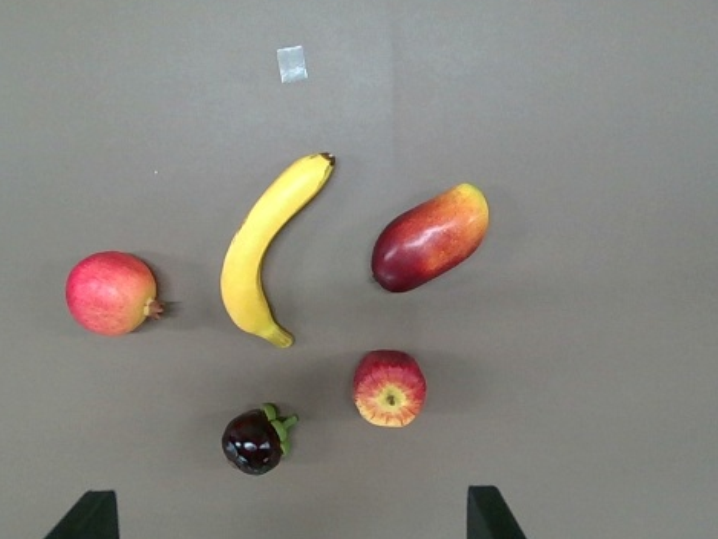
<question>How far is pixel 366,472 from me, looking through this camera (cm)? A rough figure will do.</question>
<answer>62 centimetres</answer>
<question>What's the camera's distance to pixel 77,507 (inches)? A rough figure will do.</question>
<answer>6 inches</answer>
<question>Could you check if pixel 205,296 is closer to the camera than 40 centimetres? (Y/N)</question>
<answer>N</answer>
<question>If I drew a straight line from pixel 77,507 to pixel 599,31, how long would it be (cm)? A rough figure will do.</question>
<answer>56 centimetres</answer>
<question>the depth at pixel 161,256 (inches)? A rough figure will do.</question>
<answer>22 inches</answer>
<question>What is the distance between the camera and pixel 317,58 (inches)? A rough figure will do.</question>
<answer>21 inches</answer>
